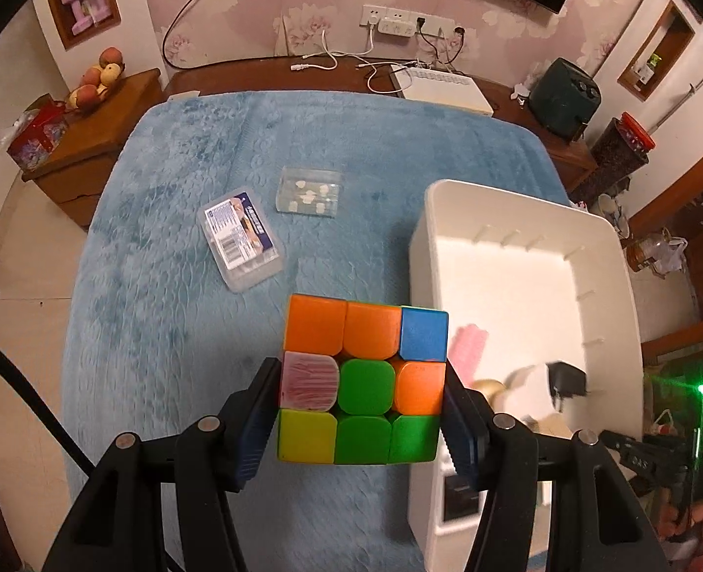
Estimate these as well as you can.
quick check: the puzzle cube located at (365, 383) or the blue cloth located at (166, 311) closer to cam? Answer in a sentence. The puzzle cube is closer.
Please report the distance between the lens and the white bin located at (525, 272). Tell me briefly. About 30.7 centimetres from the camera.
Tell me the distance from the viewpoint to pixel (487, 321). Answer in a sentence. It's about 28.3 centimetres away.
Quick one: depth of pixel (355, 27)? Answer in a sentence. Its depth is about 77.4 centimetres.
How far is pixel (248, 370) from where the picture was taken? Tell me briefly. Looks like 24.3 centimetres.
Could you figure out which of pixel (164, 390) and pixel (294, 118) is farther away? Answer in a sentence. That would be pixel (294, 118).
